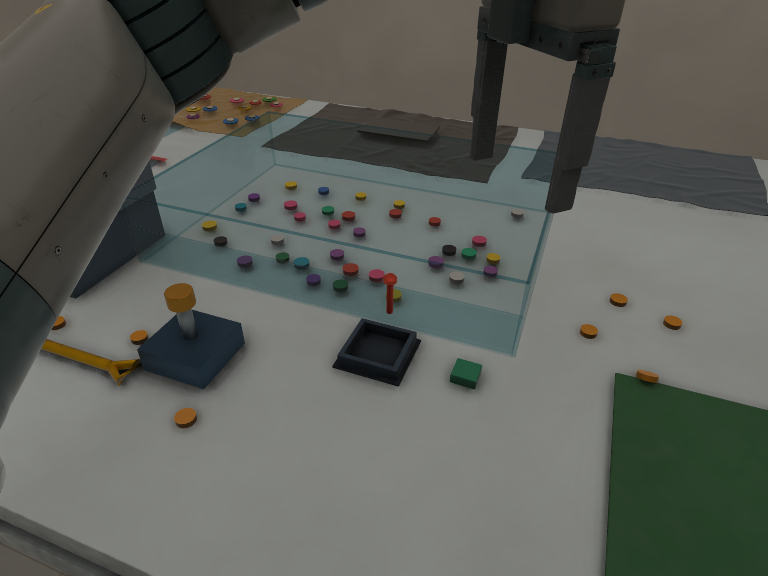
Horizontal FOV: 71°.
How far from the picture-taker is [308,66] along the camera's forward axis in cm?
221.1

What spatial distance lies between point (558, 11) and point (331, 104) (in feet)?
4.515

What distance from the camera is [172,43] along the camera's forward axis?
352 mm

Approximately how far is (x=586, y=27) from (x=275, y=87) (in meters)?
2.129

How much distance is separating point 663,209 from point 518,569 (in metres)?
0.889

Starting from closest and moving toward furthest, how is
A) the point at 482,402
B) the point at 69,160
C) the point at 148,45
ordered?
the point at 69,160 → the point at 148,45 → the point at 482,402

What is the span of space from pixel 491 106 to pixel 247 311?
1.631ft

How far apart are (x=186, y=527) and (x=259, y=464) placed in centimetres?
9.9

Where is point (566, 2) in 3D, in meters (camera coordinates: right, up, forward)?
(0.134, 0.210, 0.393)

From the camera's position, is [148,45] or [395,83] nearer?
[148,45]

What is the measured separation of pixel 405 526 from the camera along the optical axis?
56.2 centimetres

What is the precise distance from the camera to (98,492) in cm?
59.1

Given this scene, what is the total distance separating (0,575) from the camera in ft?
4.062

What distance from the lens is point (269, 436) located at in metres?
0.654

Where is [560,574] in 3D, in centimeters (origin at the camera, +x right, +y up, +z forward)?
(17.2, -28.0, 52.4)

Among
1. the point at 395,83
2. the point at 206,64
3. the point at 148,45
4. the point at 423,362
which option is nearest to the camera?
the point at 148,45

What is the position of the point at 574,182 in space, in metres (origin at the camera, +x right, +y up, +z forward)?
(0.168, 0.093, 0.471)

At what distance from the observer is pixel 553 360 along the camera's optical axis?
30.16 inches

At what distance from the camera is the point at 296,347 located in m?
0.784

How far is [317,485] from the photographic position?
23.64 inches

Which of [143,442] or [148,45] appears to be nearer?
[148,45]

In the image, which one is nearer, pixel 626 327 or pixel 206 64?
pixel 206 64

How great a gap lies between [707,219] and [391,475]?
0.899 metres
